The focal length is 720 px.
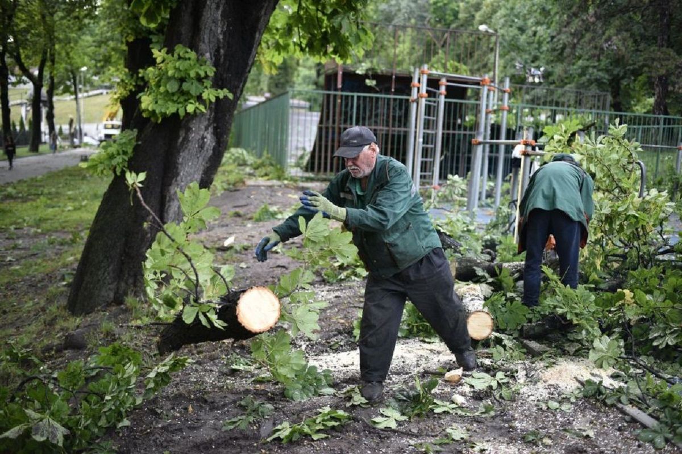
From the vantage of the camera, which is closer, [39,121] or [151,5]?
[151,5]

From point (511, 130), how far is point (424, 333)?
40.8ft

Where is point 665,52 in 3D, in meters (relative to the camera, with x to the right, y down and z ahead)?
(9.61, -5.17, 21.33)

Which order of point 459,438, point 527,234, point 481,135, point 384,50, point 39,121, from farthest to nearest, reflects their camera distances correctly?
point 39,121
point 384,50
point 481,135
point 527,234
point 459,438

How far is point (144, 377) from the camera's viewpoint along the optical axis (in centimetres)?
556

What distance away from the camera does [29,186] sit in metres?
20.6

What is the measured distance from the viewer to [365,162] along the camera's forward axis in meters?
4.80

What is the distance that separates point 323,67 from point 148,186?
75.3ft

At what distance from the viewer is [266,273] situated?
8.78 meters

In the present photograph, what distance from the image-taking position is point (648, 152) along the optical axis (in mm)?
16203

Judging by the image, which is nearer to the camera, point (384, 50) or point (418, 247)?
point (418, 247)

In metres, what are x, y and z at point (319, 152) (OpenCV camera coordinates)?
(-0.57, -1.95, 18.80)

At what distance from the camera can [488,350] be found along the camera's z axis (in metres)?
5.82

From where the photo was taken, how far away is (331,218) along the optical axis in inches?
183

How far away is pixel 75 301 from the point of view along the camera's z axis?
7.58m

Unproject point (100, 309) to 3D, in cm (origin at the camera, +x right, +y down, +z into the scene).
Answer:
(-247, 85, 740)

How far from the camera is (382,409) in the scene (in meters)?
4.71

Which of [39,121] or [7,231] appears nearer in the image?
[7,231]

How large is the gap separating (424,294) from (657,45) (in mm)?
20150

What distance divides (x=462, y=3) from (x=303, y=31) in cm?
3189

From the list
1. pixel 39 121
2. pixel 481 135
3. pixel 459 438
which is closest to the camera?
pixel 459 438

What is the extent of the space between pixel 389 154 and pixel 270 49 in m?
7.96

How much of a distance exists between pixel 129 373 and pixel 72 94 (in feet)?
159
